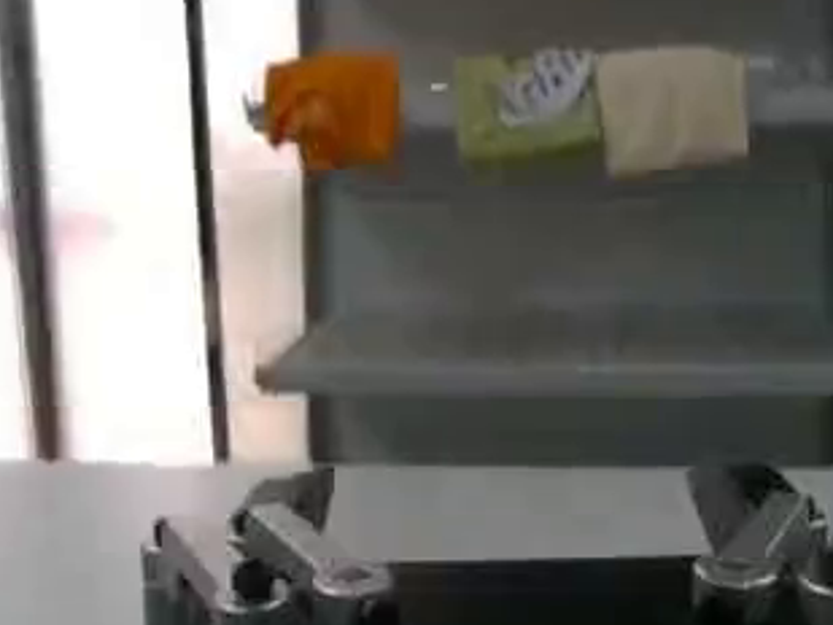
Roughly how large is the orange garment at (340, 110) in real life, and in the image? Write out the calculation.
True size ≈ 17.5 cm
Edges: (268, 110), (397, 110)
Size in pixels = 397 − 268 = 129 px
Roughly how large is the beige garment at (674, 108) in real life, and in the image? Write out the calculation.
True size ≈ 18.4 cm
Edges: (602, 115), (744, 102)
Size in pixels = √((744 − 602)² + (115 − 102)²) = 143 px
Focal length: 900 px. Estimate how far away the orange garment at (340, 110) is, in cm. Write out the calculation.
Depth = focal length × true size ÷ size in pixels = 900 × 17.5 ÷ 129 = 122.1 cm
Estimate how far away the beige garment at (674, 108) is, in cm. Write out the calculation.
Depth = focal length × true size ÷ size in pixels = 900 × 18.4 ÷ 143 = 115.8 cm
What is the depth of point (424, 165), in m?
1.56
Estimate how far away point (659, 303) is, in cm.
157.1
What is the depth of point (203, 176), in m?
1.13
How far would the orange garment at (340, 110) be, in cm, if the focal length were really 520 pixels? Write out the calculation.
Depth = focal length × true size ÷ size in pixels = 520 × 17.5 ÷ 129 = 70.5 cm
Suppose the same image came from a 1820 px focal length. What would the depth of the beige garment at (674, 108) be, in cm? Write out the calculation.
Depth = focal length × true size ÷ size in pixels = 1820 × 18.4 ÷ 143 = 234.2 cm
